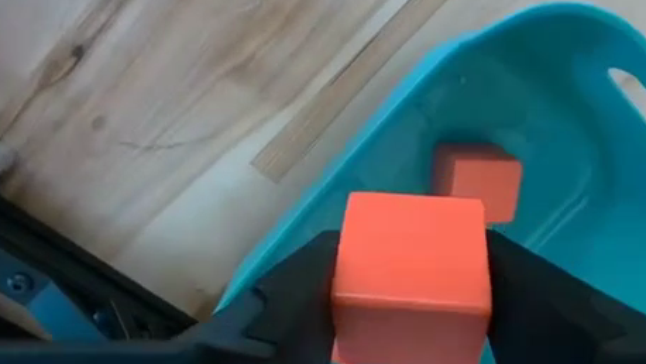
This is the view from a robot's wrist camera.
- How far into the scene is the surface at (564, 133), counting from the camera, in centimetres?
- ~21.3 cm
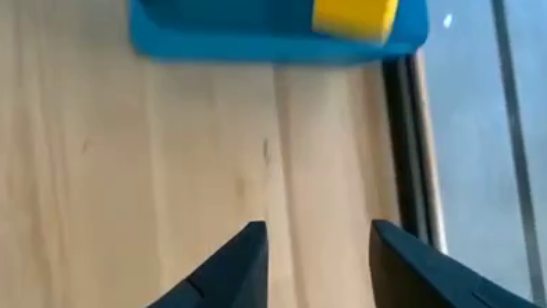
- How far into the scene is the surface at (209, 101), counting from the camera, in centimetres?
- ~29.6 cm
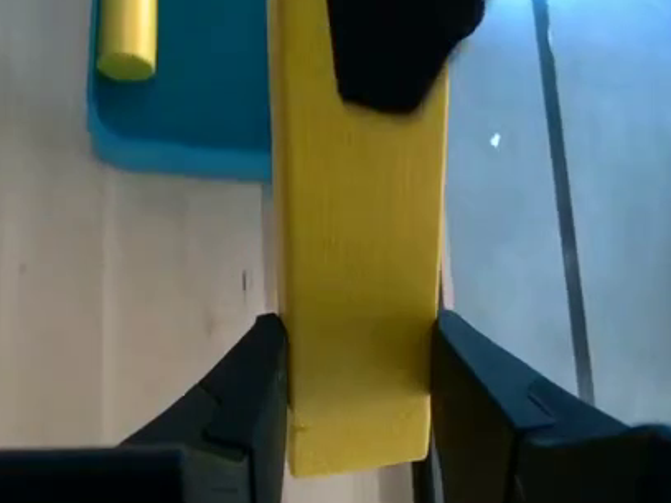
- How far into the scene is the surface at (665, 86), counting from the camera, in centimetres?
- ~225.7 cm
